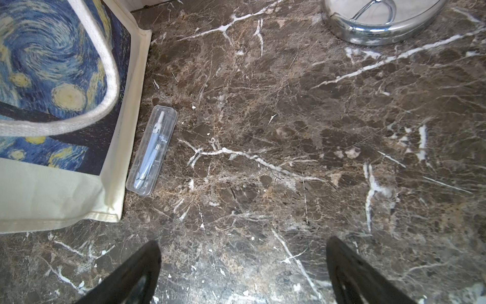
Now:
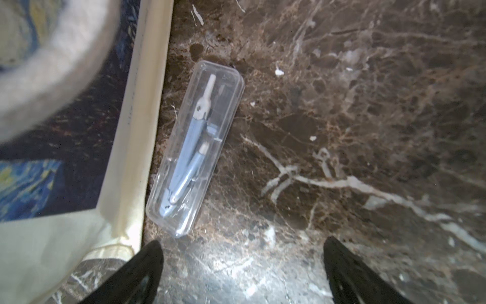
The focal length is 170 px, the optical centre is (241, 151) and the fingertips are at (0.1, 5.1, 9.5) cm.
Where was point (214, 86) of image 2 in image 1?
[163, 117]
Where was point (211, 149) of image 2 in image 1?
[161, 147]
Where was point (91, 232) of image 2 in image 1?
[95, 190]
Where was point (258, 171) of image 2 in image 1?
[185, 154]
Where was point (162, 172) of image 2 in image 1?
[135, 164]
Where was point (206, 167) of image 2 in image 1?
[159, 156]
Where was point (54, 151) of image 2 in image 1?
[86, 143]
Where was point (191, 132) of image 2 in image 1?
[152, 140]
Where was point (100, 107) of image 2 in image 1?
[106, 126]
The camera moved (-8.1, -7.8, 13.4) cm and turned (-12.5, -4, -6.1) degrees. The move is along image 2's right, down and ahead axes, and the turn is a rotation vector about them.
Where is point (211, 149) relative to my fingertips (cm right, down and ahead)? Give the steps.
Same point in image 1: (161, 147)
Lens distortion: small
Corrected for the turn = (161, 147) rotated by (12.5, 4, 6.1) degrees = (175, 102)
Parallax in y = 102 - 149 = -47 px
Pixels from centre = 102 - 151 = -49 px
Depth = (focal length * move down - pixels from centre * move ahead) / parallax = (170 * (-7.8) - (-49) * 13.4) / (-47) = (-1326 - (-656.6)) / (-47) = -669.4 / (-47) = 14.2 cm
Right of the camera = (x - centre x) * depth / focal length = (211 - 241) * 14.2 / 170 = -2.5 cm
Down from the camera = (y - centre y) * depth / focal length = (149 - 151) * 14.2 / 170 = -0.2 cm
From the fingertips = (right, down, depth) - fingertips = (-2.5, -0.2, 14.2) - (0.1, 5.1, 9.5) = (-2.6, -5.3, 4.7) cm
Between the fingers? no
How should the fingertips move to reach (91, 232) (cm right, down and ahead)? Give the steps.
Same point in image 1: (95, 190)
Lens distortion: small
Corrected for the turn = (95, 190) rotated by (12.5, 4, 6.1) degrees = (115, 137)
Parallax in y = 137 - 232 = -95 px
Pixels from centre = 137 - 151 = -14 px
Depth = (focal length * move down - pixels from centre * move ahead) / parallax = (170 * (-7.8) - (-14) * 13.4) / (-95) = (-1326 - (-187.6)) / (-95) = -1138.4 / (-95) = 12.0 cm
Right of the camera ~ -10.6 cm
Down from the camera ~ 5.4 cm
From the fingertips = (right, down, depth) - fingertips = (-10.6, 5.4, 12.0) - (0.1, 5.1, 9.5) = (-10.7, 0.3, 2.5) cm
Between the fingers? no
